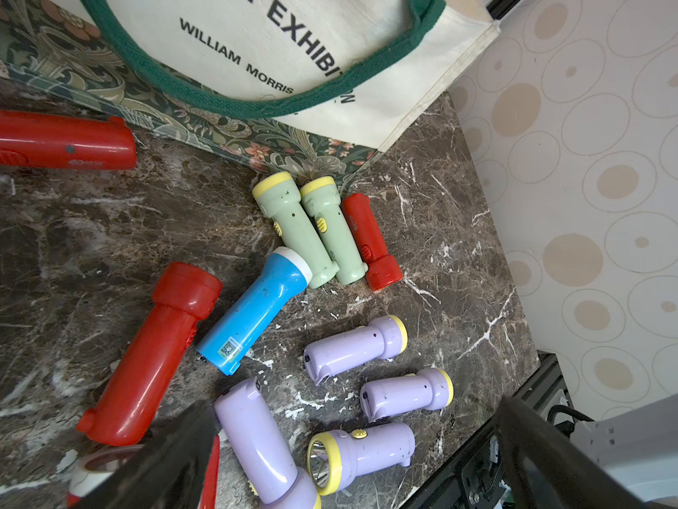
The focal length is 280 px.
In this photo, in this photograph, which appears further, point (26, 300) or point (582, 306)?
point (582, 306)

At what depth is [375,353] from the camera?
31.7 centimetres

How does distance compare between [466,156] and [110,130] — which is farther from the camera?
[466,156]

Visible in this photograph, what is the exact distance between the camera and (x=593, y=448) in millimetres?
285

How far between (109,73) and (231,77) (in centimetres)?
11.5

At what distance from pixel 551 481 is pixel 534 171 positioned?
2.319 feet

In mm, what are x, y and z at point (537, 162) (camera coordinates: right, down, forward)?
(442, -191, 607)

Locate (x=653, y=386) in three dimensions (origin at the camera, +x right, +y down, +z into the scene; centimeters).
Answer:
(58.7, 22.9, 49.7)

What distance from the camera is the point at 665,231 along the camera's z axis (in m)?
0.466

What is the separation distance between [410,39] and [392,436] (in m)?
0.331

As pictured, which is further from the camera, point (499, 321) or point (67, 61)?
point (499, 321)

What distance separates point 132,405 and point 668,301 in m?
0.772

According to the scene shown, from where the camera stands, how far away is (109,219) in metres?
0.252

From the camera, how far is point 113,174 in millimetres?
263

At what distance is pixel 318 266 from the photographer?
0.308 m

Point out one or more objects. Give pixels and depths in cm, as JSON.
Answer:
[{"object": "red flashlight", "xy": [153, 353], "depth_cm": 21.4}]

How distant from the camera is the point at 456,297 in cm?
48.0

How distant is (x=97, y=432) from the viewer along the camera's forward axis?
7.53 inches
